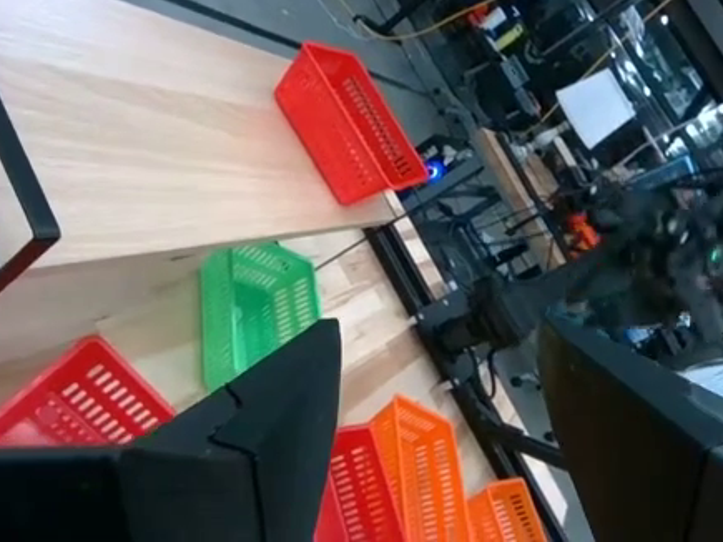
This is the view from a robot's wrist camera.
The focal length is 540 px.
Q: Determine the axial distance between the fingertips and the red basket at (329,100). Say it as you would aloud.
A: three hundred eighty-four millimetres
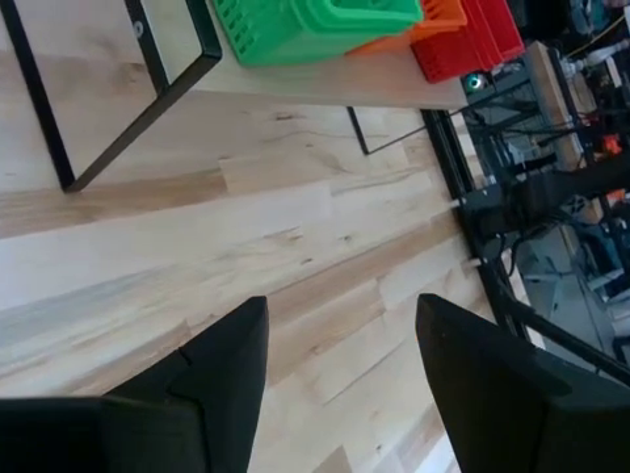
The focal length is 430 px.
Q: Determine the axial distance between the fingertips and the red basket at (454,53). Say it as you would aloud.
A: three hundred thirty-eight millimetres
